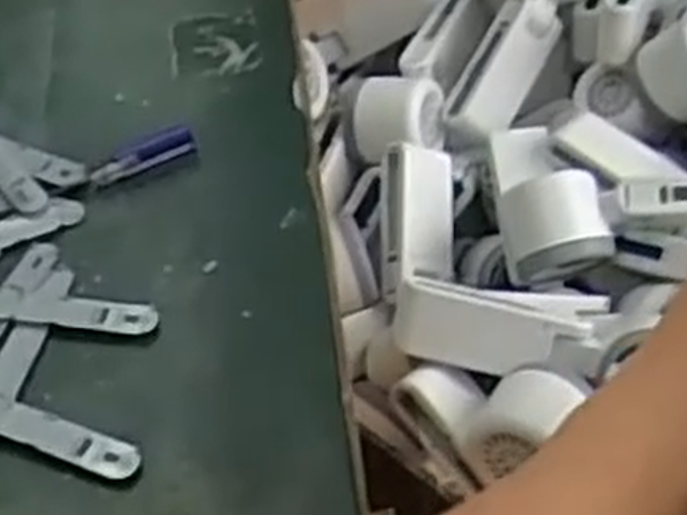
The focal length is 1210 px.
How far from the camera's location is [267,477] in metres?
0.478

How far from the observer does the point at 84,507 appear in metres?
0.469

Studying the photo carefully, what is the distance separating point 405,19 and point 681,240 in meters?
0.314

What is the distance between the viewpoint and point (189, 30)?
0.660 m

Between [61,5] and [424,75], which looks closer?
[61,5]

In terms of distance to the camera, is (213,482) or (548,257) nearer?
(213,482)

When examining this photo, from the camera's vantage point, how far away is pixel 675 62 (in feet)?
2.492

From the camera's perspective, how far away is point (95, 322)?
524mm

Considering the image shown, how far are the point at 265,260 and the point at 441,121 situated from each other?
28.6 centimetres

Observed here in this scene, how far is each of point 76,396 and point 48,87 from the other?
22.5cm

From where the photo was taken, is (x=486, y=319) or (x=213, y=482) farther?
(x=486, y=319)

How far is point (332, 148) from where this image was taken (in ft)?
2.637

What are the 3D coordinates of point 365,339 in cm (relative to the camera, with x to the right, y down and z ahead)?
(1.4, 5.0, 74.7)

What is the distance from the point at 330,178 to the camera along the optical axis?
803 mm

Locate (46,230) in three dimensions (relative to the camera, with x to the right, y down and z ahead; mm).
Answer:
(-138, -13, 566)

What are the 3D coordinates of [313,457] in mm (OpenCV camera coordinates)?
(-12, 79, 486)

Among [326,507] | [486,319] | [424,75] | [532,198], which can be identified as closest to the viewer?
[326,507]

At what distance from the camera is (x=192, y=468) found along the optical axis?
48.0 cm

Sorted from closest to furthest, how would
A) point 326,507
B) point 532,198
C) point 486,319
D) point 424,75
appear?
1. point 326,507
2. point 486,319
3. point 532,198
4. point 424,75

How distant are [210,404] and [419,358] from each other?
0.633 feet

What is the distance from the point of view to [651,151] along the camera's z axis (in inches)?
30.93

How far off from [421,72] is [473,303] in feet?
0.741
